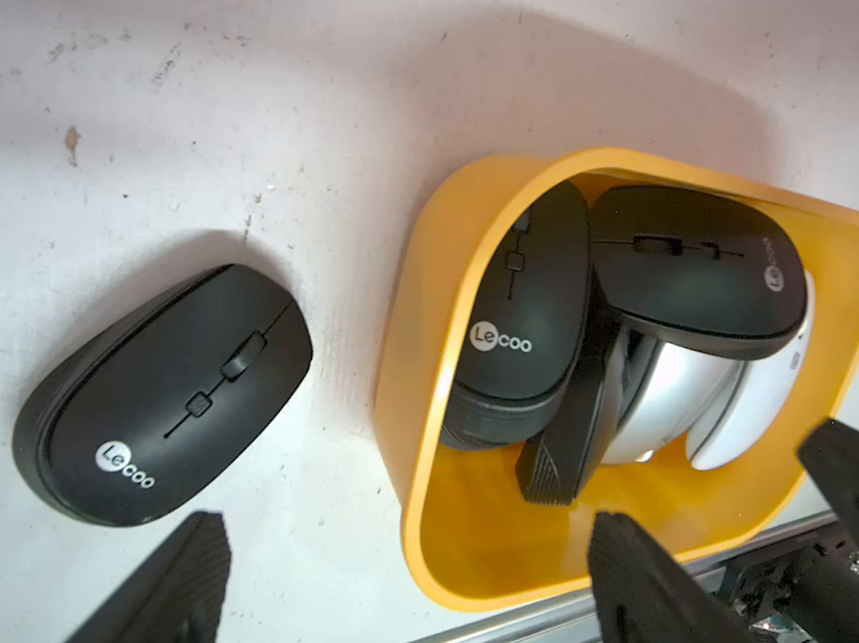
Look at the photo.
- If a finger tracing straight across the picture must touch the white mouse at (x=719, y=438) before the black mouse at (x=146, y=412), does it start from the left or right?
= right
- If two balls were rolled at equal speed straight from the camera, one to the black mouse at (x=146, y=412) and one to the white mouse at (x=719, y=438), which object would be hit later, the white mouse at (x=719, y=438) or the black mouse at (x=146, y=412)?
= the white mouse
- If the white mouse at (x=719, y=438) were mistakenly moved to exactly where the black mouse at (x=146, y=412) is, would it shift to the right or left?
= left
